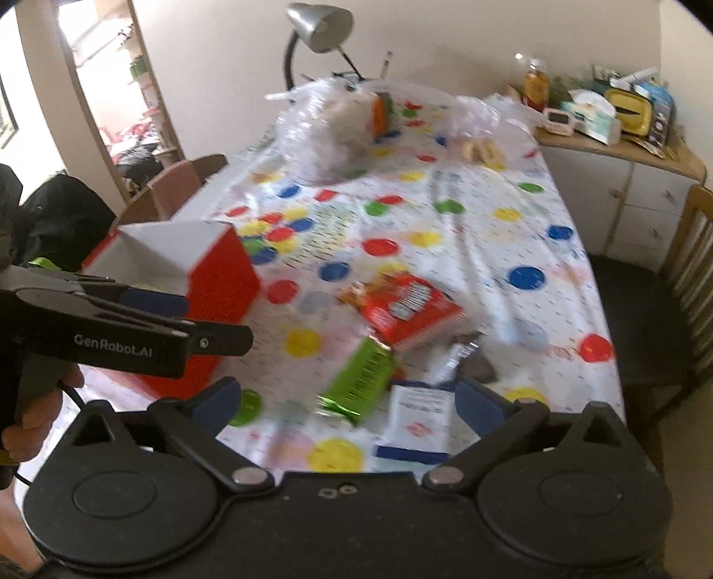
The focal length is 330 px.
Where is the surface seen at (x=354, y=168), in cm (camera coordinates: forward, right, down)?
(60.7, 0.9, -26.0)

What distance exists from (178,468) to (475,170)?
653 mm

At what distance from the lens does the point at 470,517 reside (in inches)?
1.76

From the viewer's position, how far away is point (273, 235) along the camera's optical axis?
1.723ft

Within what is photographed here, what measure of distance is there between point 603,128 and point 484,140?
39.7cm

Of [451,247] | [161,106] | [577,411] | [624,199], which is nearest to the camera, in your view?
[577,411]

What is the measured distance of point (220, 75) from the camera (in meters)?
0.92

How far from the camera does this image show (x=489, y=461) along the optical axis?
60 mm

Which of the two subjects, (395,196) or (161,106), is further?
(161,106)

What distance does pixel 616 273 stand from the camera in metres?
0.73

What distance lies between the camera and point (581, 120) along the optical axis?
1.959ft

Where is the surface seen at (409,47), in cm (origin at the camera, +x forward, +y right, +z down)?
(76.3, 17.7, -75.9)

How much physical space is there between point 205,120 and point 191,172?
39.6 cm

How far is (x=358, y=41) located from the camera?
77.8 centimetres

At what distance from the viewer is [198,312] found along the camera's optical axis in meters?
0.33

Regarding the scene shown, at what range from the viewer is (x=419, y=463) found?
254 mm

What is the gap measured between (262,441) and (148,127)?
13.300 ft

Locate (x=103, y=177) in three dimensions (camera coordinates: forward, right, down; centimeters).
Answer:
(163.5, -163.2, -83.4)

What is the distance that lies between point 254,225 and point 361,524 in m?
0.57

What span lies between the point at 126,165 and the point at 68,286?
3518mm

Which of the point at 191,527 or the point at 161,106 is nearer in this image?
the point at 191,527

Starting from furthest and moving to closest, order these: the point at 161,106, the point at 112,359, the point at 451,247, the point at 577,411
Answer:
the point at 161,106 → the point at 451,247 → the point at 577,411 → the point at 112,359

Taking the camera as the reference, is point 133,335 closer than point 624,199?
Yes
